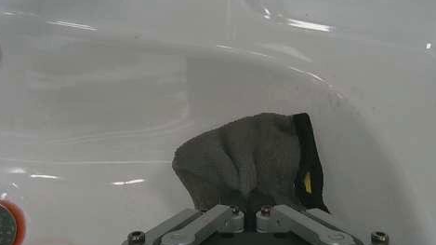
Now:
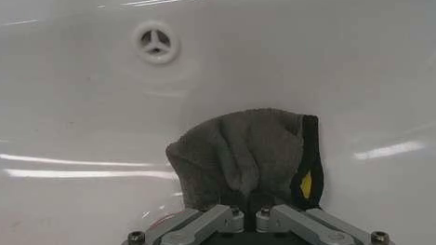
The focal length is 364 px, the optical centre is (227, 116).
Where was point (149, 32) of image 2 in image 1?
out of view
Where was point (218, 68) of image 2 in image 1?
[39, 80]
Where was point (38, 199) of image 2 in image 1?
out of view
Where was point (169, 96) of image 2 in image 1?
out of view
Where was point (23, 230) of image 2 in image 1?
out of view
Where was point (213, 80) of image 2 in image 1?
[34, 89]
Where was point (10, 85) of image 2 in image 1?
out of view
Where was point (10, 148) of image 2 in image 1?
out of view
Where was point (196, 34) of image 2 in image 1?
[19, 48]
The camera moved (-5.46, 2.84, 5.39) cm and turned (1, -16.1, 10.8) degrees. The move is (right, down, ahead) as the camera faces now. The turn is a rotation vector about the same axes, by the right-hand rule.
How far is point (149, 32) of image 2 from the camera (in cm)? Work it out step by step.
Match in image 1: out of view, so can't triangulate
Depth ≈ 22.1 cm
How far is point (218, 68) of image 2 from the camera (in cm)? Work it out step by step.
Match in image 1: (39, 80)
Lens distortion: small
Without the rotation = (39, 80) rotated by (-1, 16.1, -10.8) degrees = (152, 113)
Shift in x = 152 - 218 = -66 px
Pixels from centre = 152 - 227 = -75 px
Depth = (focal length · move right - pixels from centre · move ahead) / shift = (364 · (-5.46) - (-75) · 5.39) / (-66) = (-1987.44 - (-404.25)) / (-66) = -1583.19 / (-66) = 24.0 cm
